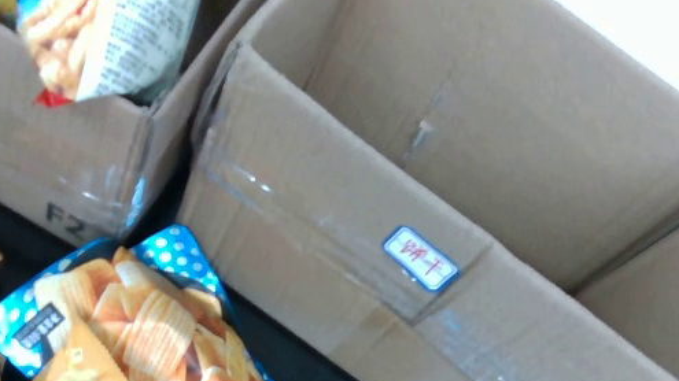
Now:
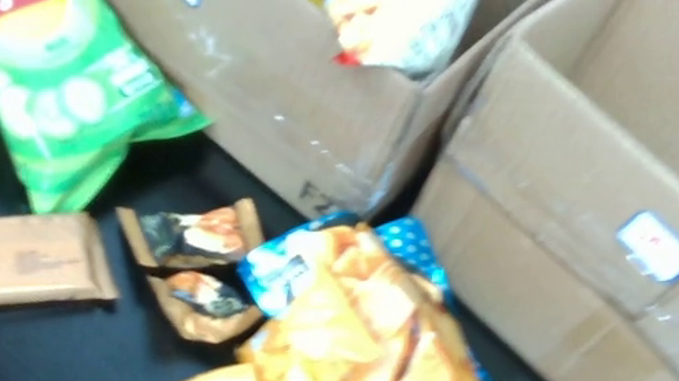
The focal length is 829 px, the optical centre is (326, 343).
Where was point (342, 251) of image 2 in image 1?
[100, 291]
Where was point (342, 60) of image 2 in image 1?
[48, 102]
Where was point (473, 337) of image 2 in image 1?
[263, 340]
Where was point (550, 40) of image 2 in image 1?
[288, 28]
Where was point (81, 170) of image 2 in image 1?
out of view
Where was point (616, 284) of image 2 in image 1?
[389, 292]
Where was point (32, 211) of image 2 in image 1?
out of view
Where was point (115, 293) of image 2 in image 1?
out of view
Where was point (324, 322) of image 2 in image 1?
out of view
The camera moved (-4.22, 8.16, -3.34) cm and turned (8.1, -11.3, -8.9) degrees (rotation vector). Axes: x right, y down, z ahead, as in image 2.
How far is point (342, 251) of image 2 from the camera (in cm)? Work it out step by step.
Match in image 1: (100, 291)
Lens distortion: small
Corrected for the turn = (100, 291) rotated by (-8.1, 11.3, 8.9) degrees = (270, 387)
Disparity in y = 387 − 251 = 136 px
Pixels from centre = 387 − 343 = 44 px
Depth = (focal length × move down − pixels from centre × move ahead) / disparity = (829 × 8.16 − 44 × (-3.34)) / 136 = (6764.64 − (-146.96)) / 136 = 6911.6 / 136 = 50.8 cm
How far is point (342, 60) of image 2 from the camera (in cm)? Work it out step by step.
Match in image 1: (48, 102)
Lens distortion: small
Corrected for the turn = (48, 102) rotated by (-8.1, 11.3, 8.9) degrees = (255, 207)
Disparity in y = 207 − 60 = 147 px
Pixels from centre = 207 − 343 = -136 px
Depth = (focal length × move down − pixels from centre × move ahead) / disparity = (829 × 8.16 − (-136) × (-3.34)) / 147 = (6764.64 − 454.24) / 147 = 6310.4 / 147 = 42.9 cm
